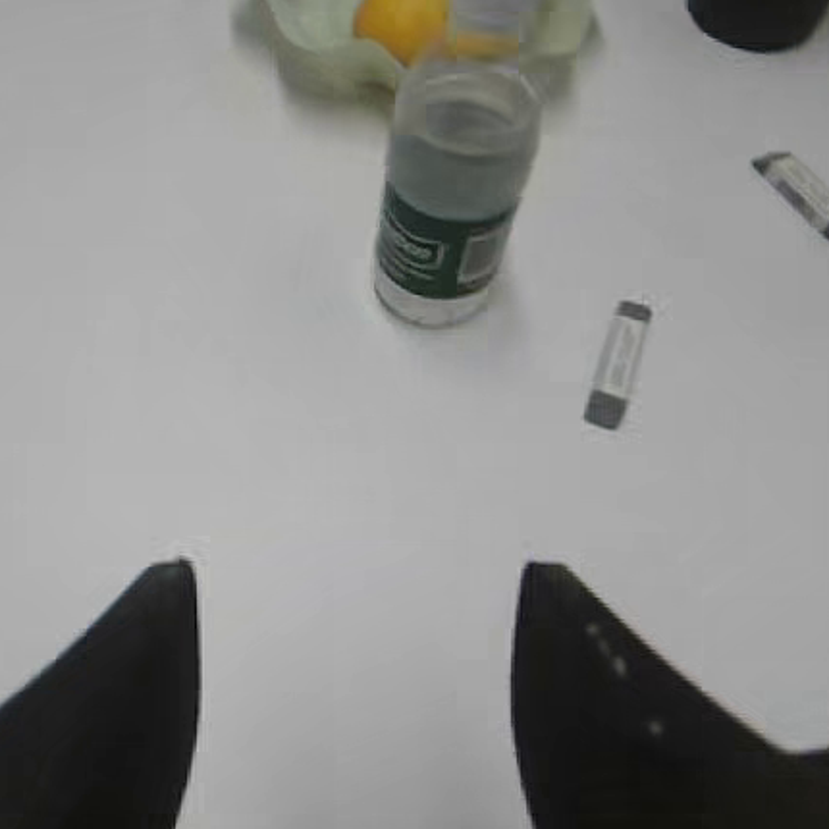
Would the jaws have to travel up or down in the wrist-cam image to be aimed directly at the bottle near (x=463, y=137)?
=> up
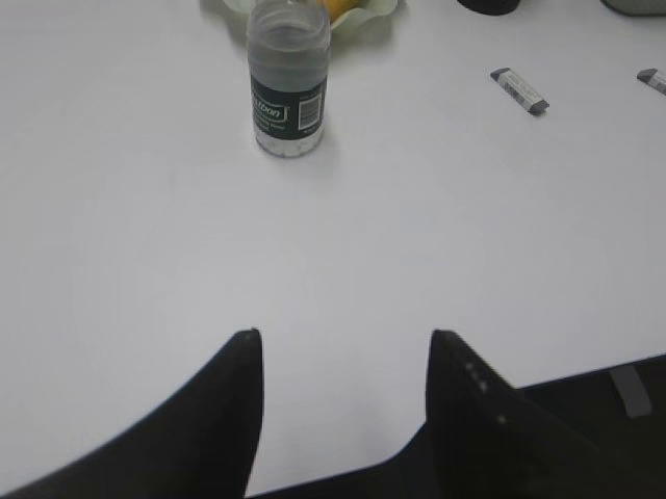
Would the jaws have to travel up or down in the wrist-cam image to be aimed directly at the bottle near (x=287, y=30)?
=> up
